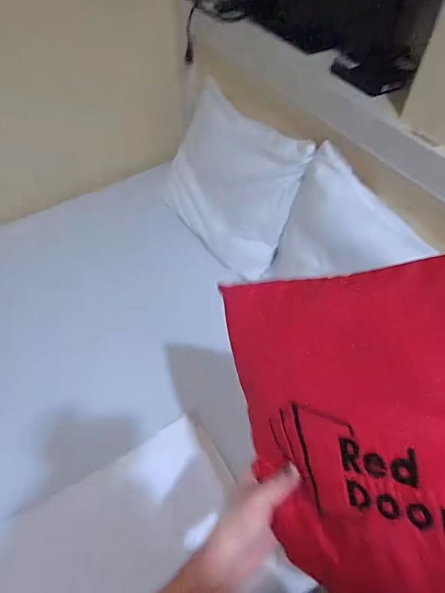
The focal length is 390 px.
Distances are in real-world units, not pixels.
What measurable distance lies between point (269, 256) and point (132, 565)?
0.73 metres

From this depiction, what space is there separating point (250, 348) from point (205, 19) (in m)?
0.94

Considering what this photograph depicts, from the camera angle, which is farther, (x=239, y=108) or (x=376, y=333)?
(x=239, y=108)

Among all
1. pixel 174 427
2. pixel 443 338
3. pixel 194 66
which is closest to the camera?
pixel 443 338

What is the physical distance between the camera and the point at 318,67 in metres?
0.79

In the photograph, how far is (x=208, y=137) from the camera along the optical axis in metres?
1.10

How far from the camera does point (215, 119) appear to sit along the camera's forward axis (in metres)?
1.06

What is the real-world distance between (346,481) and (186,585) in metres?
0.18

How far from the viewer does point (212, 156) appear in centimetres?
110.0

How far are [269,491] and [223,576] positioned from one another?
0.09 meters

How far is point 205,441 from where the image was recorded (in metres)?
0.84

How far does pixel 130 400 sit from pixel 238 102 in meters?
0.77

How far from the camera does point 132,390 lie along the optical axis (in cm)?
88.8

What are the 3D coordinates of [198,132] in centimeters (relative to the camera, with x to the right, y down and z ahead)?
(-6.8, -47.7, 113.9)

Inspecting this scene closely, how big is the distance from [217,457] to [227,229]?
1.952 feet

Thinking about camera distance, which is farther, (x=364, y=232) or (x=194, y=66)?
(x=194, y=66)

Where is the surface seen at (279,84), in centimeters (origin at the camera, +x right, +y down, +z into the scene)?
(12.6, -47.2, 87.2)

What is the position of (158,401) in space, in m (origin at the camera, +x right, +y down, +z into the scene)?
(-0.144, 0.236, 0.882)

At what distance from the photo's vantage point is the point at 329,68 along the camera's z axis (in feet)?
2.56

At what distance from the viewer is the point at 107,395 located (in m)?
0.86

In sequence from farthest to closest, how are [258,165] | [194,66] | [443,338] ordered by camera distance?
[194,66], [258,165], [443,338]

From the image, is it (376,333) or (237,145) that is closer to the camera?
(376,333)

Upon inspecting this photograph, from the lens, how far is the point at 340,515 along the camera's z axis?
12.96 inches
